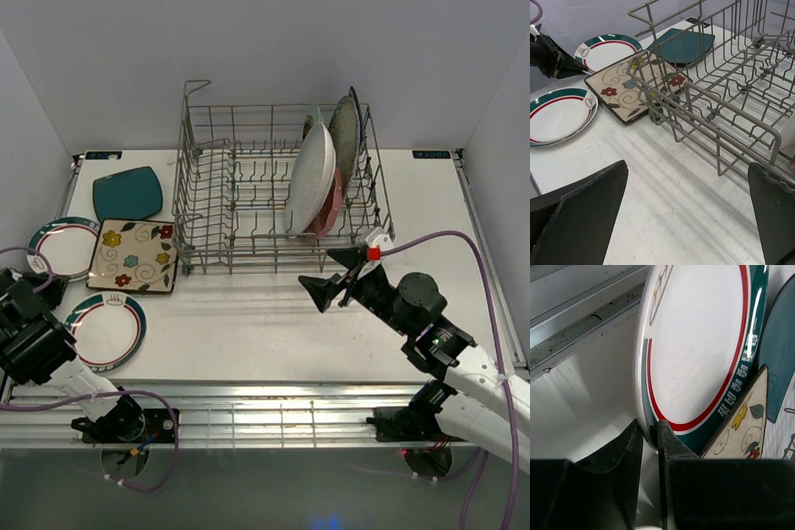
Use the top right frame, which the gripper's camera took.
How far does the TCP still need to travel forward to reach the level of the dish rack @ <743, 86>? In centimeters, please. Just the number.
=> 35.5
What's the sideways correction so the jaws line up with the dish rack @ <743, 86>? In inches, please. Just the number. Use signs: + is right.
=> 4.4
